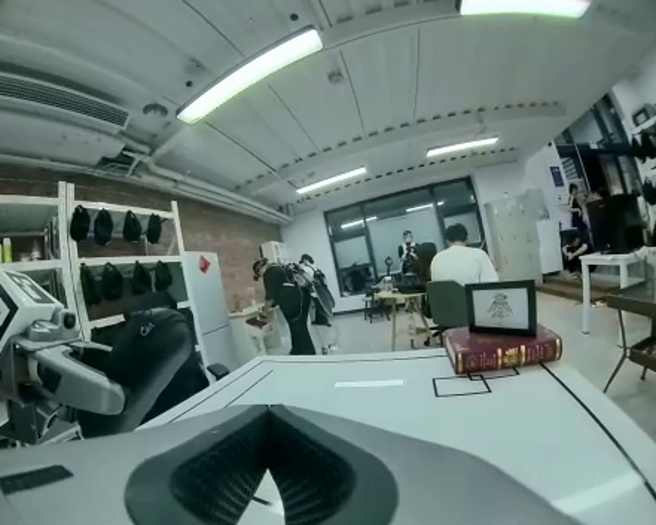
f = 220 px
Point [91, 134] appears at a camera distance of one hundred twelve centimetres.
In this photo, of point [289, 382] and point [92, 136], the one closer to the camera is point [289, 382].
The depth of point [457, 183] is four hundred eighty-one centimetres.
Point [156, 177] appears at a camera distance of two hundred six centimetres.
Measured point to point, point [455, 136] and point [289, 382] are four hundred forty-six centimetres apart.
